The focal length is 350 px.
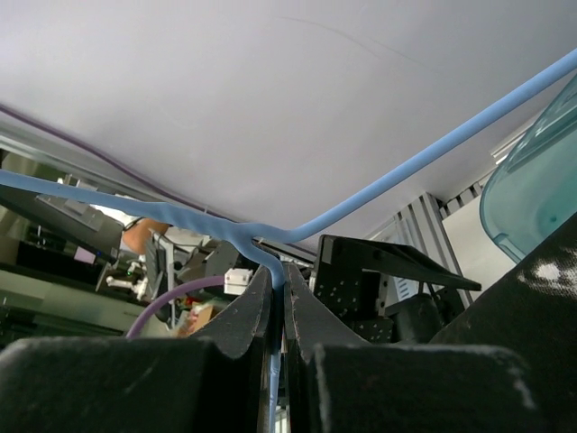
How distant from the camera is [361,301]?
312 millimetres

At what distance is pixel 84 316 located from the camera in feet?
14.598

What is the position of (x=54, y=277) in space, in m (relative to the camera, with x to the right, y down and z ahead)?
(-2.942, 0.728, 4.397)

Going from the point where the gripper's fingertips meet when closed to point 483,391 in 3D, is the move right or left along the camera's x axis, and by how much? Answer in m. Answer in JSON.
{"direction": "right", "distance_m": 0.021}

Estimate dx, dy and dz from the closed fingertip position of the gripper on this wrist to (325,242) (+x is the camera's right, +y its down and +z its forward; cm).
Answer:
(3.3, -0.2, 13.5)

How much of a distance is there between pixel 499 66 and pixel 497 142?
5.71 inches

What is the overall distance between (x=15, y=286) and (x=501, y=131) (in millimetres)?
5309

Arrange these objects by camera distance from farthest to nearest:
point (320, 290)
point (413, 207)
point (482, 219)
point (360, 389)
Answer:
point (413, 207), point (482, 219), point (320, 290), point (360, 389)

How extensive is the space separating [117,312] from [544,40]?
5.037 m

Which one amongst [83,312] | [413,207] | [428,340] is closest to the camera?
[428,340]

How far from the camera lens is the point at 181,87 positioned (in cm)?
53.5

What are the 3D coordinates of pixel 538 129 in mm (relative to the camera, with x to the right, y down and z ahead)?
(369, -132, 514)

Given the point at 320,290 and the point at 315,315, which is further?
the point at 320,290

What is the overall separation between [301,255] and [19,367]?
0.799m

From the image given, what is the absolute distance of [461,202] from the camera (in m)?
0.658

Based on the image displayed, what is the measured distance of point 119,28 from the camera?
0.470m

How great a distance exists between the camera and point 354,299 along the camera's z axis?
30.5cm

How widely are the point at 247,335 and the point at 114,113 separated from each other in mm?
598

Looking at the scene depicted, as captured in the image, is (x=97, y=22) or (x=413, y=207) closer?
(x=97, y=22)

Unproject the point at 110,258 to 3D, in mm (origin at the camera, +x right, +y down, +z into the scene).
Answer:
(-302, 66, 597)

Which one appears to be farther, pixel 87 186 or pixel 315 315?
pixel 87 186

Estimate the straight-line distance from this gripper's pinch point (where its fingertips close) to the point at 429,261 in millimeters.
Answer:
209

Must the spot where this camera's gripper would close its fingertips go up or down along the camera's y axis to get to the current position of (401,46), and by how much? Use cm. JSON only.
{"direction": "up", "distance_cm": 26.0}

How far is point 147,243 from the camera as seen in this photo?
0.777m

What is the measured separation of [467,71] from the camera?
1.679 feet

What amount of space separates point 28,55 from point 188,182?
0.303 metres

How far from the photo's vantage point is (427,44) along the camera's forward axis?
48.3 cm
